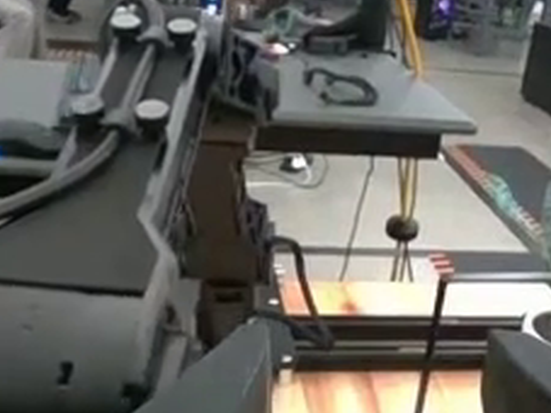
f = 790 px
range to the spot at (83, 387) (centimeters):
21.7
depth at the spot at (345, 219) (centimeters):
295.2
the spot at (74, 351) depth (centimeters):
22.2
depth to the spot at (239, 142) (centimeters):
46.0
